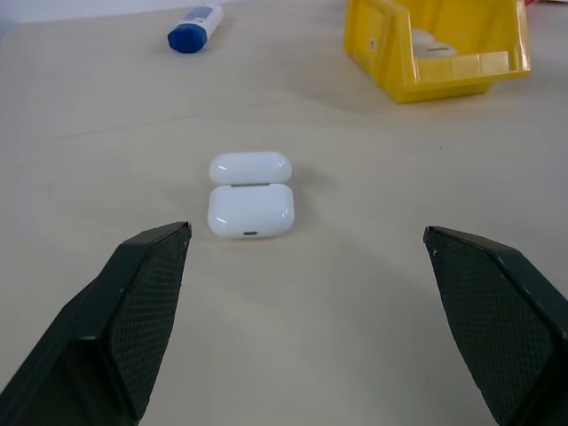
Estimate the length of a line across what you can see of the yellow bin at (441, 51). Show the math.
Physical span: about 17.5 cm
Endpoints: (347, 51), (528, 51)
Apparent span = 528 - 347 = 181 px
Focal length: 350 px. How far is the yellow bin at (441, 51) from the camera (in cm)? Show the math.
Depth = focal length * physical span / apparent span = 350 * 17.5 / 181 = 33.8 cm
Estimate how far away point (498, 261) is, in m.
0.070
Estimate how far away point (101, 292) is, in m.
0.062
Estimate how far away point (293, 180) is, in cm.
24.0
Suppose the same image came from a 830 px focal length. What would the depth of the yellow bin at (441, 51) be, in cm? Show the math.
Depth = focal length * physical span / apparent span = 830 * 17.5 / 181 = 80.2 cm
